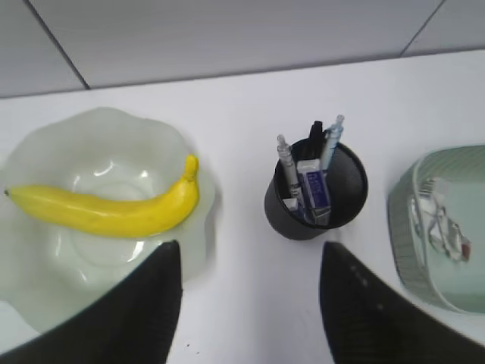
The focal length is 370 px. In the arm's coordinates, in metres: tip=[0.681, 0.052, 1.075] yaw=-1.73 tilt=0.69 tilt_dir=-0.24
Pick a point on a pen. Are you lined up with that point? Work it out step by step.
Pen: pixel (286, 161)
Going straight down, the gripper lands at: (227, 286)
Gap right in the image ≈ 0.048 m
Gap up in the image ≈ 0.105 m
Image right, in the arm's axes = (cos(yaw), sin(yaw)) = (cos(-1.73), sin(-1.73)) = (-0.159, -0.987)
Image up, in the arm's axes = (-sin(yaw), cos(yaw)) = (0.987, -0.159)
Move = gap right · image right + gap up · image up = 0.048 · (-0.159, -0.987) + 0.105 · (0.987, -0.159) = (0.096, -0.064) m
New position = tip + move = (0.681, 0.052) + (0.096, -0.064) = (0.777, -0.012) m
Distance to move = √(0.096² + (-0.064)²) = 0.115 m
Lined up (within 0.02 m)? 0.115 ≥ 0.02, so no
